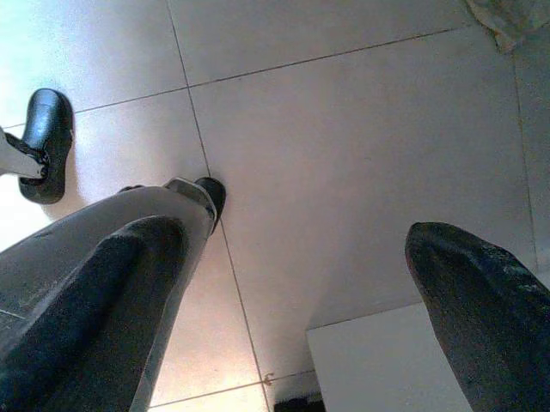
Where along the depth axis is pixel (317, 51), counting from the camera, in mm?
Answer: Looks like 609 mm.
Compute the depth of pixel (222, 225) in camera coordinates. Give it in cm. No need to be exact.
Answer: Approximately 65 cm.
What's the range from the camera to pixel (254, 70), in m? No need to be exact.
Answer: That's 0.61 m.
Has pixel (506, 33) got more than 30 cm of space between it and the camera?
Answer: Yes
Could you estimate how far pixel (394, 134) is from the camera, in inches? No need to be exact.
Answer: Close to 25 in.
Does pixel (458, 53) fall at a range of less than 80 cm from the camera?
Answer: Yes
